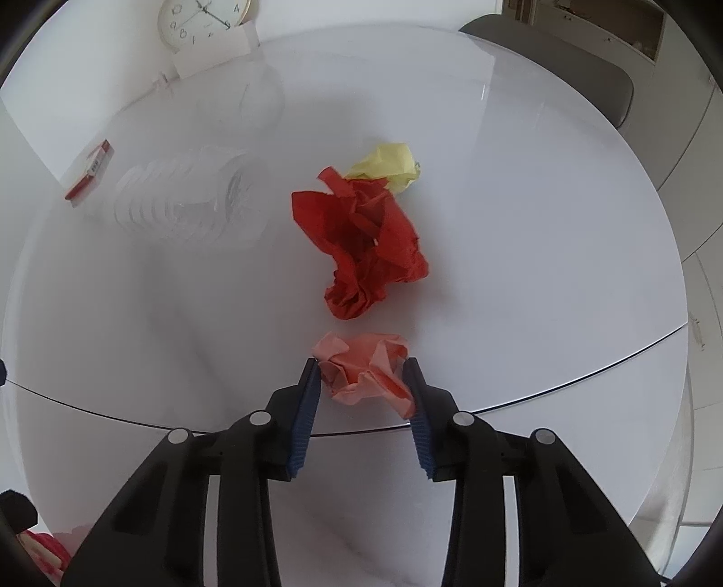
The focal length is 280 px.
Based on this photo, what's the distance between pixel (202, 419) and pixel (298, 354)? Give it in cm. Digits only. 7
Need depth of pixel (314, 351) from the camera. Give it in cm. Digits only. 13
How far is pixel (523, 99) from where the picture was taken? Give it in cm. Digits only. 24
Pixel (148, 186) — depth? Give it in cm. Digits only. 22
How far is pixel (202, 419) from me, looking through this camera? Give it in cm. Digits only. 13
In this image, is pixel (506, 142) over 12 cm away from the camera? Yes
